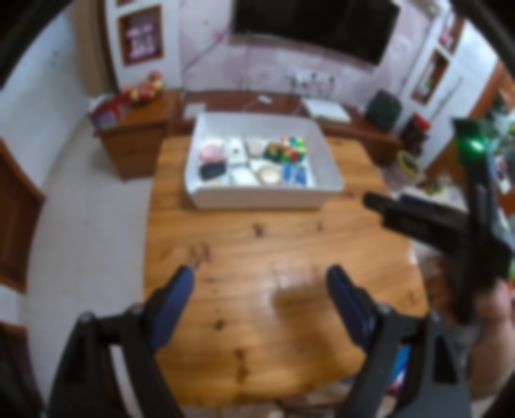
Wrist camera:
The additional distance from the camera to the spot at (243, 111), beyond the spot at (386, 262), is 67.6 centimetres.
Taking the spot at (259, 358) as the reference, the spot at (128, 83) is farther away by 57.6 centimetres.
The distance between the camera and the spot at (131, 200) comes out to 107.1 centimetres.
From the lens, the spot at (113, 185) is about 110.7 centimetres away.
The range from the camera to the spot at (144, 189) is 111.9 centimetres.
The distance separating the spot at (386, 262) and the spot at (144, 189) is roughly 129.3 centimetres.
